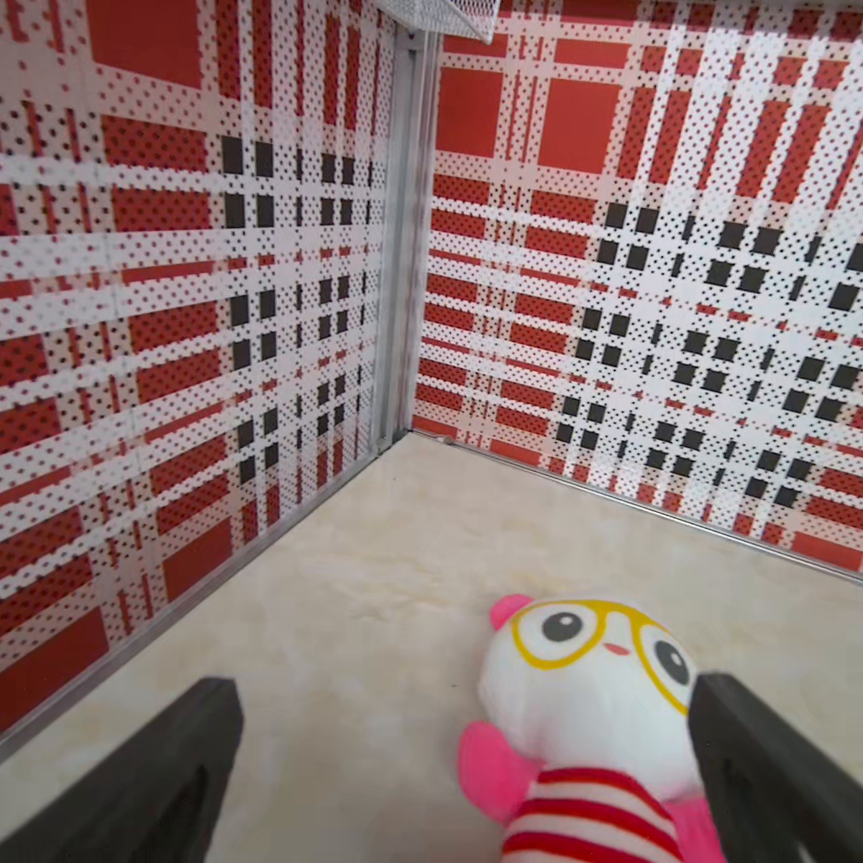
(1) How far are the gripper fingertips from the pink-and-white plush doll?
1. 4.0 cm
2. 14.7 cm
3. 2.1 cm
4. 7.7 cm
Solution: 2. 14.7 cm
